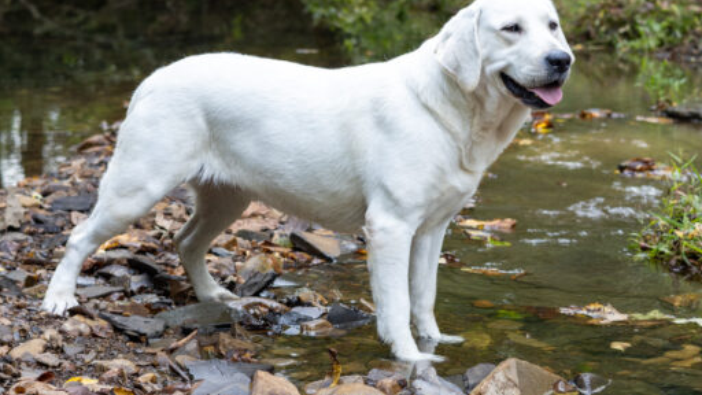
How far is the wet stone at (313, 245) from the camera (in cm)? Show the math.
Opposite edges: (290, 233), (342, 252)
Physical size ~ 31.8 cm
Size in pixels = sqrt((342 - 290)**2 + (252 - 233)**2) = 55 px
Focal length ~ 1150 px
Distance = focal length * physical size / size in pixels = 1150 * 31.8 / 55 = 664.9 cm
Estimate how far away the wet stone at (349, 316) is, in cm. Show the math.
Opposite edges: (326, 310), (373, 319)
Physical size ~ 22.3 cm
Size in pixels = sqrt((373 - 326)**2 + (319 - 310)**2) = 48 px
Distance = focal length * physical size / size in pixels = 1150 * 22.3 / 48 = 534.3 cm
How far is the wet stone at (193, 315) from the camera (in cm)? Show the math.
Opposite edges: (156, 315), (241, 315)
Physical size ~ 39.9 cm
Size in pixels = 241 - 156 = 85 px
Distance = focal length * physical size / size in pixels = 1150 * 39.9 / 85 = 539.8 cm
